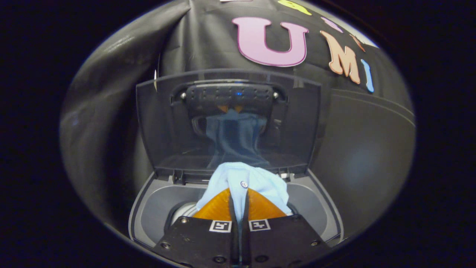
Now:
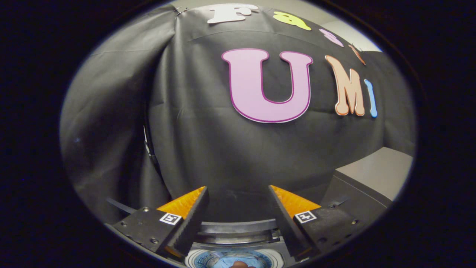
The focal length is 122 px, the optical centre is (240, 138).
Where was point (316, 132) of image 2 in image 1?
[312, 81]
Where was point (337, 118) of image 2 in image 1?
[333, 75]
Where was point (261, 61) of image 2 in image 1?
[265, 25]
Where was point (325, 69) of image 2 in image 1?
[320, 39]
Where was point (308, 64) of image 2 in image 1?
[304, 32]
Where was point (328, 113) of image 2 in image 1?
[324, 69]
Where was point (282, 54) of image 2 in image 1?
[282, 23]
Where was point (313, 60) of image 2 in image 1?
[309, 31]
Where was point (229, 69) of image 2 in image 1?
[237, 28]
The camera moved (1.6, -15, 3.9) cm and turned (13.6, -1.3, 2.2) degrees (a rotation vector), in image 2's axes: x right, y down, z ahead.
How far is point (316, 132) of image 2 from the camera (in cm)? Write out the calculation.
In image 1: (312, 81)
Lens distortion: too large to triangulate
Estimated depth ~ 37.4 cm
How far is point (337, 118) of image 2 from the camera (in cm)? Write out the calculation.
In image 1: (333, 75)
Lens distortion: too large to triangulate
Estimated depth ~ 36.1 cm
